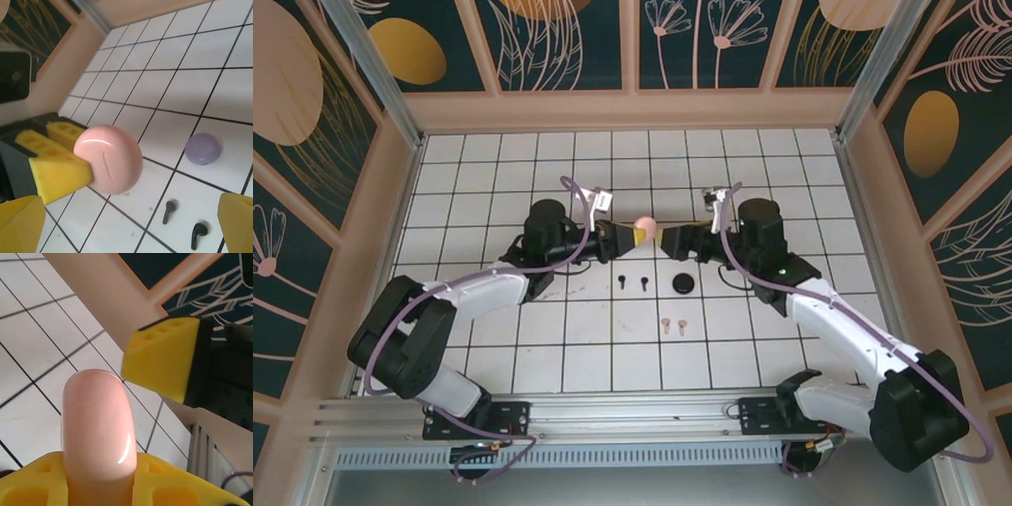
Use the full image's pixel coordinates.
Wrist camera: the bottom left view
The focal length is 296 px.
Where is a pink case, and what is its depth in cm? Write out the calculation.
Pixel: (99, 455)
Endpoints: (63, 452), (136, 446)
Apparent size = √((136 − 63)² + (452 − 446)²) = 73 px
Real size ≈ 1.9 cm
Distance from the camera = focal length × real size / apparent size = 296 × 1.9 / 73 = 7.7 cm
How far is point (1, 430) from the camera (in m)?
0.310
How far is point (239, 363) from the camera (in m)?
0.188
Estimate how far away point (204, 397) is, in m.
0.206
